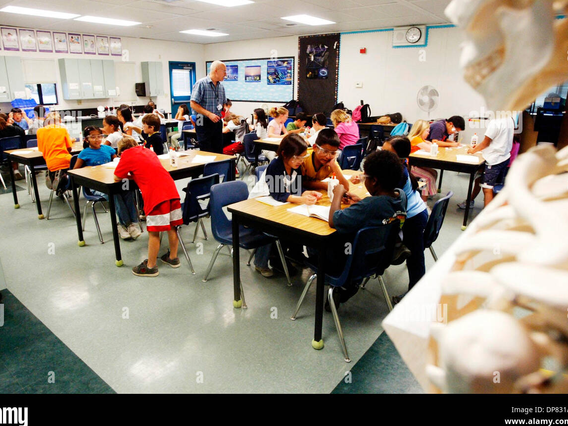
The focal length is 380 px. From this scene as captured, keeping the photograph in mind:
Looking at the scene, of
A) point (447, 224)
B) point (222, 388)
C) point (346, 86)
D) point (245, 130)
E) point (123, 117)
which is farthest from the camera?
point (346, 86)

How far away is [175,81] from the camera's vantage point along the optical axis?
38.7 ft

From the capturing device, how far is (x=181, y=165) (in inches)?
154

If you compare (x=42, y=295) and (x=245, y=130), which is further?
(x=245, y=130)

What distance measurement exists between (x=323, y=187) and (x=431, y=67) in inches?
246

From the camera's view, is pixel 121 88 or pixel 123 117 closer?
pixel 123 117

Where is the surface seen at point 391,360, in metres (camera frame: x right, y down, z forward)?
(0.62, 0.85, 2.26)

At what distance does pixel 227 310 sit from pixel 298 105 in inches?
320

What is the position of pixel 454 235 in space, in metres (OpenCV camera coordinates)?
(1.80, 0.23, 4.10)

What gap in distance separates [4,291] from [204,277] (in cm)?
152

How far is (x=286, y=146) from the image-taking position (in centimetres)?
279

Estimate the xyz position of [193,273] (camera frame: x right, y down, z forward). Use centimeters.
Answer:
(-76, 51, 323)

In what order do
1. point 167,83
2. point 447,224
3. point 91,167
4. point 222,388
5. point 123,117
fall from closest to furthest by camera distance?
point 222,388 < point 91,167 < point 447,224 < point 123,117 < point 167,83

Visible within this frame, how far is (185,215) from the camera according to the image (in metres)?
3.29

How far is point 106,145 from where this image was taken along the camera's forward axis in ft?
13.9

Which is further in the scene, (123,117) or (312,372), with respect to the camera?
(123,117)

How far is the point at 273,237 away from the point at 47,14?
6837 mm

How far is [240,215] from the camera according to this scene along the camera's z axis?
2527mm

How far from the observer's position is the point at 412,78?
27.4ft

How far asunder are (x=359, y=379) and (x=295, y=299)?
0.88m

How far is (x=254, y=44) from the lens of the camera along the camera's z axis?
35.3 ft

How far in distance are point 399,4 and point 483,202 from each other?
10.8 feet

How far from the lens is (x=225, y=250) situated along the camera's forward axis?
374 centimetres
